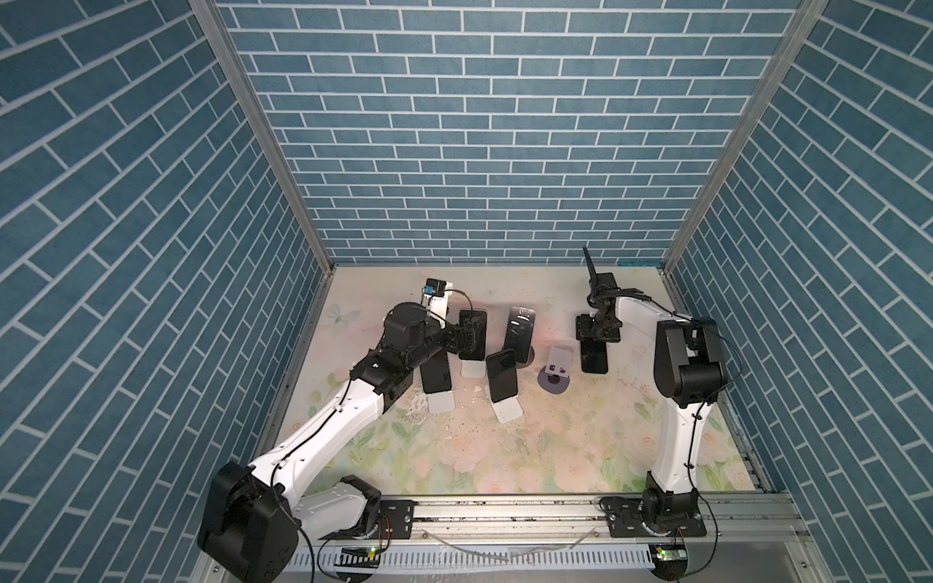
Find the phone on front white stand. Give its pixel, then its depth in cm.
(503, 384), 90.1 cm
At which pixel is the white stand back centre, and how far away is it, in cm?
(475, 368), 98.0 cm
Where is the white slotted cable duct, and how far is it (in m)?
(588, 553), 0.720 m
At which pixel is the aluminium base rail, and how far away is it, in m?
(559, 539), 0.736 m
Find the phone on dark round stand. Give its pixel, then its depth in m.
(520, 331), 0.953 m
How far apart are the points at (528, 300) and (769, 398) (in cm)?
65.5
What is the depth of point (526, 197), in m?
1.073
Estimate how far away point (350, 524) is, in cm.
62.1
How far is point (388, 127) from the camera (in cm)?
91.4
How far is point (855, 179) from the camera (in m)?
0.644
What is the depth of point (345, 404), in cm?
51.3
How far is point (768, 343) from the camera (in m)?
0.845
